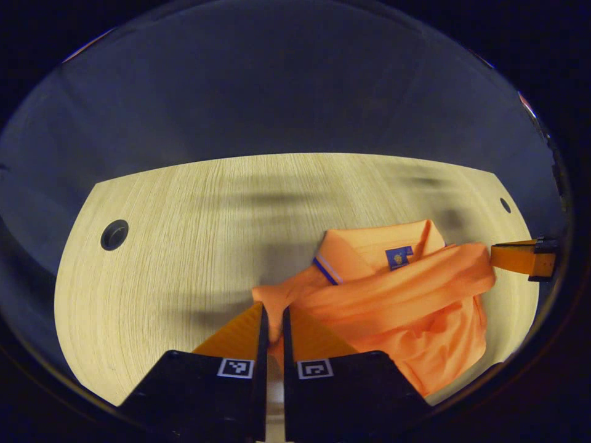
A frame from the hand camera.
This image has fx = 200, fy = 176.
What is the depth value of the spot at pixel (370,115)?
0.235 meters
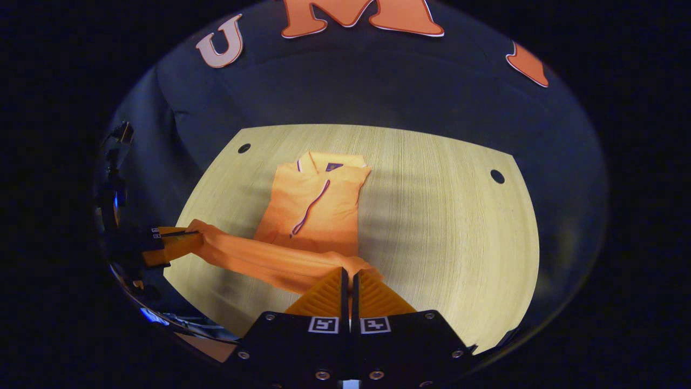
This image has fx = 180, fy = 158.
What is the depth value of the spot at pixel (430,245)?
0.299 meters
